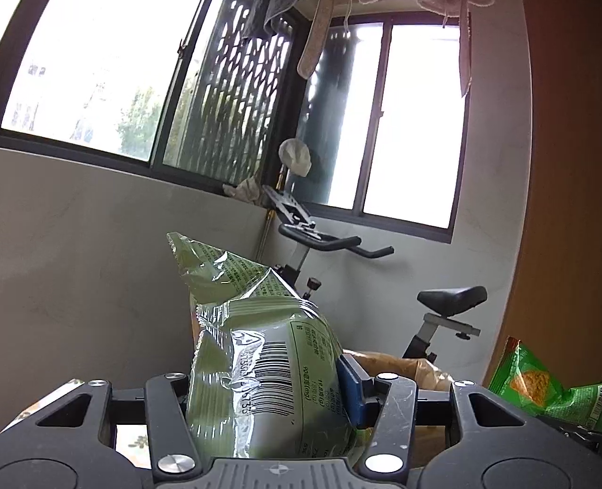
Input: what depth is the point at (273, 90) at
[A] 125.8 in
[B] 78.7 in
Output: B
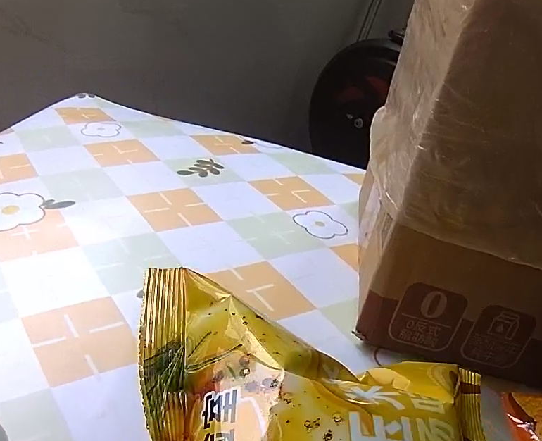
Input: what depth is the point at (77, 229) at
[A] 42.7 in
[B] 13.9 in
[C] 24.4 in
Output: B
